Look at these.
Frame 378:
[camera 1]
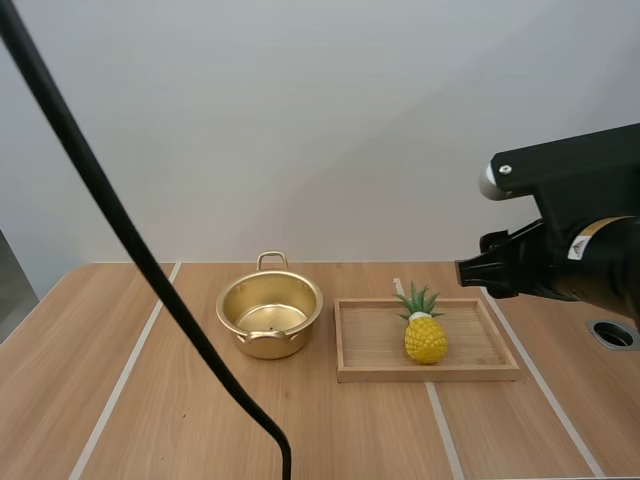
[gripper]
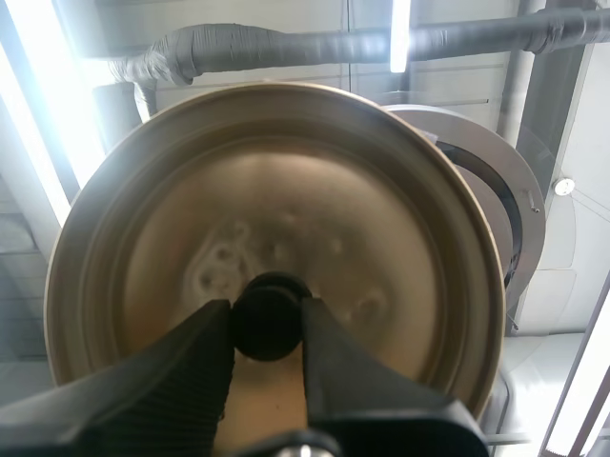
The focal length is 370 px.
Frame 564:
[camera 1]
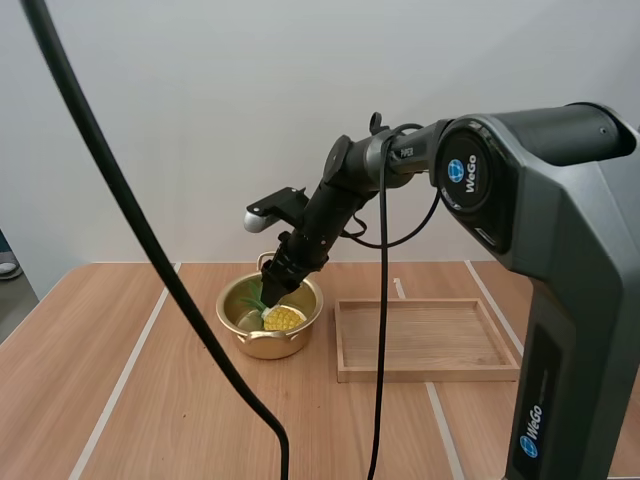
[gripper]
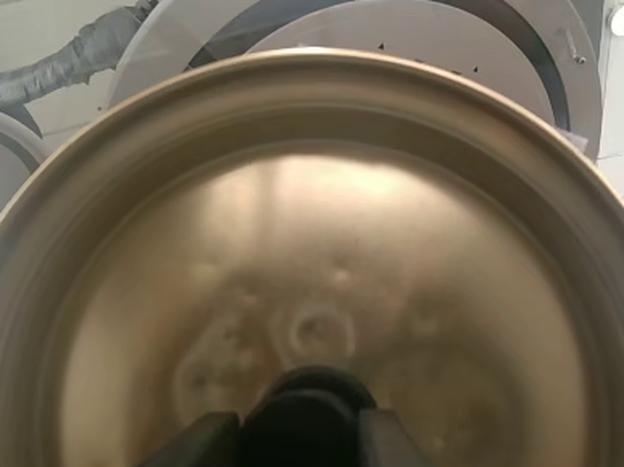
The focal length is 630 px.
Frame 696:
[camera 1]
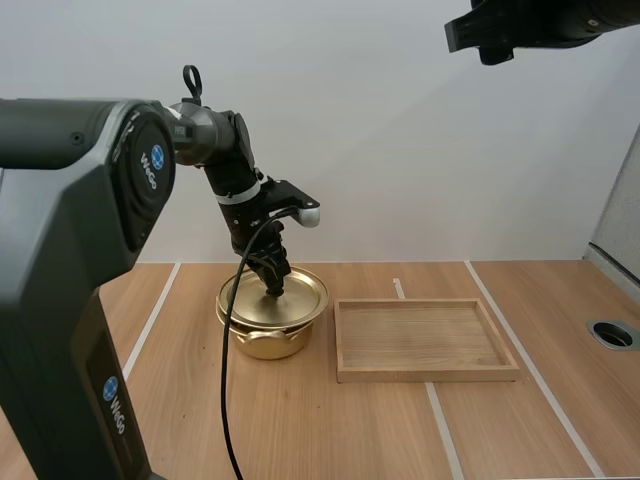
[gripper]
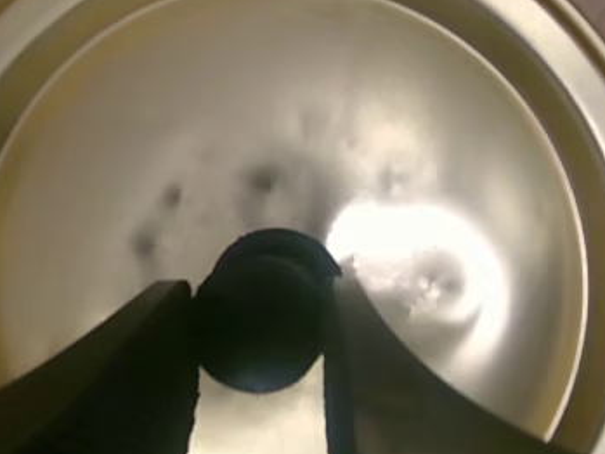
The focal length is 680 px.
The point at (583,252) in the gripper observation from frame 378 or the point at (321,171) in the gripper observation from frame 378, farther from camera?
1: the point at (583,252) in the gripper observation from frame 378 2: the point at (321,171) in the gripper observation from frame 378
1
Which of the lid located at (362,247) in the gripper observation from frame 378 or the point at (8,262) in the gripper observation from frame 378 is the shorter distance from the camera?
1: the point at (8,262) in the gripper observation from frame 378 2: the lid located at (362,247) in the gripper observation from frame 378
2
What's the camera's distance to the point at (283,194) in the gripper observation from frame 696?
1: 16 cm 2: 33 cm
1
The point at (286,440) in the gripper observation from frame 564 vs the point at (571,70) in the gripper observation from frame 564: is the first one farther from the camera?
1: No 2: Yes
1
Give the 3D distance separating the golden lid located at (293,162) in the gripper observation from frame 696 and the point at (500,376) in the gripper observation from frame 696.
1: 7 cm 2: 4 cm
1
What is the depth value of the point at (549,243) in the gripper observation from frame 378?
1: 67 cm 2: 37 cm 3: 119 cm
3
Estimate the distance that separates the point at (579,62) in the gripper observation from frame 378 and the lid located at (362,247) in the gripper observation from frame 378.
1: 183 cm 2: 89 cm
1
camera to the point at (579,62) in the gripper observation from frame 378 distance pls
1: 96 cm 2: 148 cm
2
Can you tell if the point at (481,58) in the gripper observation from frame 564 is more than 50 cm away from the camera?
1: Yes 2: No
1
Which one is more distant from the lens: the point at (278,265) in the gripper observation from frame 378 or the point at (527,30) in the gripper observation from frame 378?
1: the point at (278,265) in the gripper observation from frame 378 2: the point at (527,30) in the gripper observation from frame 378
2
